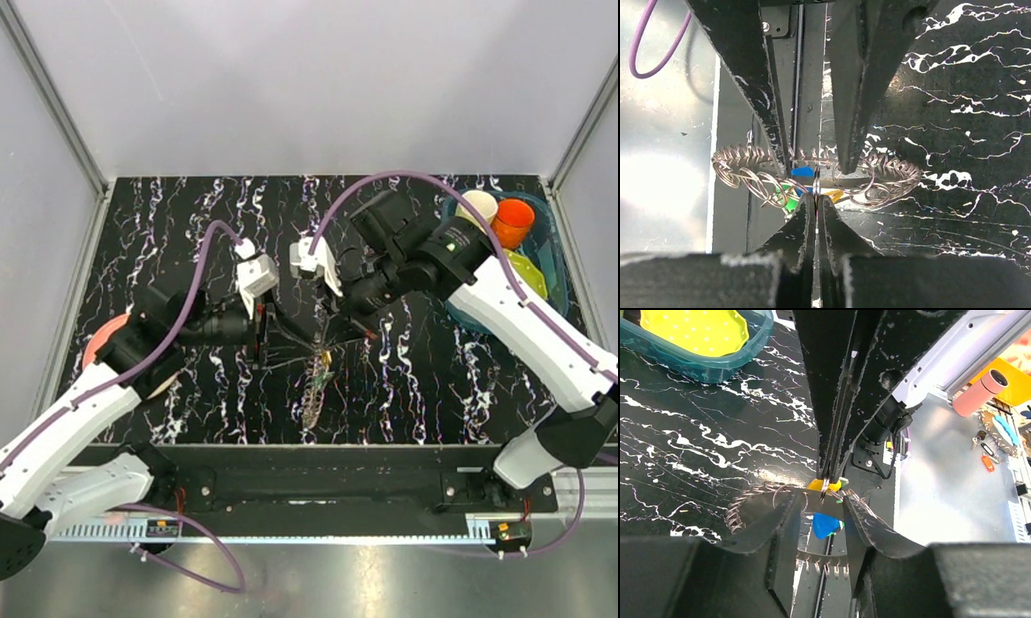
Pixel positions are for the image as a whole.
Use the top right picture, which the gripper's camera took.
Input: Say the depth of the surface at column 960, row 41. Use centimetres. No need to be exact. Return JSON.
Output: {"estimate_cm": 41}
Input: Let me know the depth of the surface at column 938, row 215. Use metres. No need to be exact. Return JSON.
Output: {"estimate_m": 0.40}
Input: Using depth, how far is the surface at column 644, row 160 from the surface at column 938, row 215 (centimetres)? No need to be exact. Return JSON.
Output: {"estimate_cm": 46}
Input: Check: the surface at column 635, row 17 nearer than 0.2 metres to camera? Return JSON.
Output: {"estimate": false}
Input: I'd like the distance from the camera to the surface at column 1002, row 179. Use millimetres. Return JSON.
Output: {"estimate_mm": 389}
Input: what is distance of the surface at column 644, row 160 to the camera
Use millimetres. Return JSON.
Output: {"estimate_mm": 501}
